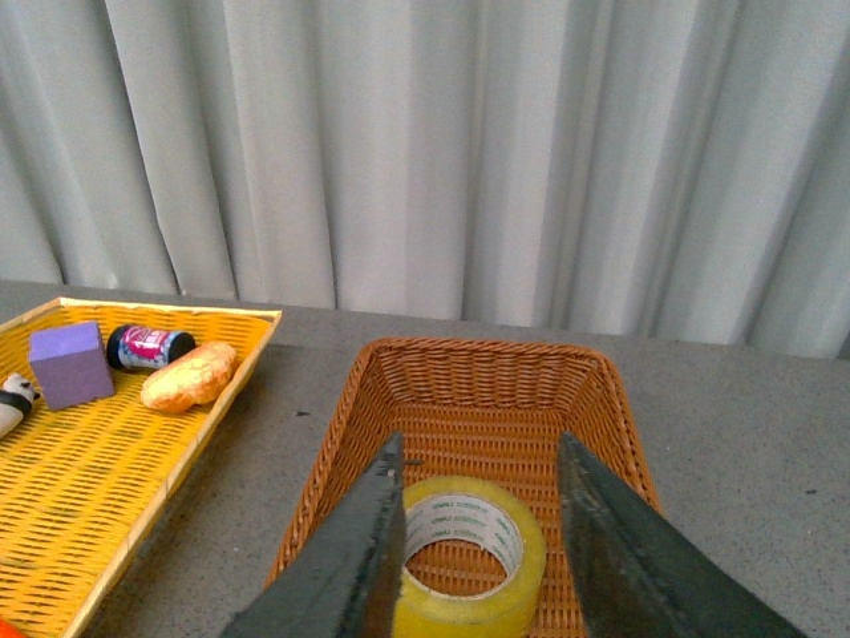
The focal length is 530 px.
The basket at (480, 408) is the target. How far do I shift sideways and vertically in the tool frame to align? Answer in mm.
right 44 millimetres, down 260 millimetres
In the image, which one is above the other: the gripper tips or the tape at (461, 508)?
the gripper tips
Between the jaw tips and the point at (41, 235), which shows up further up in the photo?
the point at (41, 235)
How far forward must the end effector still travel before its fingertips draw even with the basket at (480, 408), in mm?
333 millimetres
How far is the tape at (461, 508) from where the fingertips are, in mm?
294 millimetres
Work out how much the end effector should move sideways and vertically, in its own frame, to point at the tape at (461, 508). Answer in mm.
right 17 millimetres, down 229 millimetres
